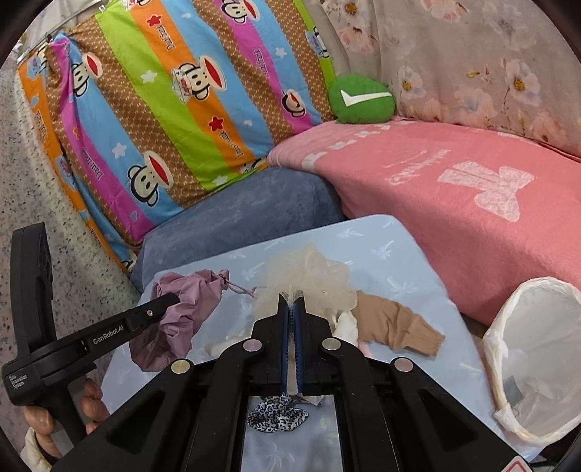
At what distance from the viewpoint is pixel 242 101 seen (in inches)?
33.72

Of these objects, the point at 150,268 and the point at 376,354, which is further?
the point at 150,268

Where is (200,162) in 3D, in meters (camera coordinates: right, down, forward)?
(-0.378, -0.313, 0.884)

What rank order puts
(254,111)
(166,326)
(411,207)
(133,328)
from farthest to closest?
1. (254,111)
2. (411,207)
3. (166,326)
4. (133,328)

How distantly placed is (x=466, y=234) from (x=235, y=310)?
0.44 meters

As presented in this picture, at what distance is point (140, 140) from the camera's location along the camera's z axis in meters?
0.71

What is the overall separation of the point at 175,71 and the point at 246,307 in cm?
90.7

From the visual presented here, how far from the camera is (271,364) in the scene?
72mm

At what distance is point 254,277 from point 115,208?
73.5 centimetres

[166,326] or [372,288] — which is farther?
[372,288]

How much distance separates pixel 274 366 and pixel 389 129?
1.00 meters

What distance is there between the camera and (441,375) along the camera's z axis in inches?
7.21

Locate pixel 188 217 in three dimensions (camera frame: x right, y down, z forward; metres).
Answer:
(-0.420, -0.078, 0.877)

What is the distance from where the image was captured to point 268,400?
0.711 ft

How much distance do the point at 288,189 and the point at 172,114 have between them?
0.56 m

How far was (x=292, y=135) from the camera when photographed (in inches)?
41.96

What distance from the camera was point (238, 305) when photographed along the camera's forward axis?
1.279 feet

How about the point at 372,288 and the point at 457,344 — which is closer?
the point at 457,344

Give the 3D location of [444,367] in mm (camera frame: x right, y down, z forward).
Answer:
(180, 151, 189)

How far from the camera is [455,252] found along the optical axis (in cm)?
37.0

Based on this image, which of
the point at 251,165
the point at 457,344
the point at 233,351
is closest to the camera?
the point at 233,351

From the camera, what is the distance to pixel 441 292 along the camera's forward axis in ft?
0.90

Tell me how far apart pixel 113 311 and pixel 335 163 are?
1011 mm
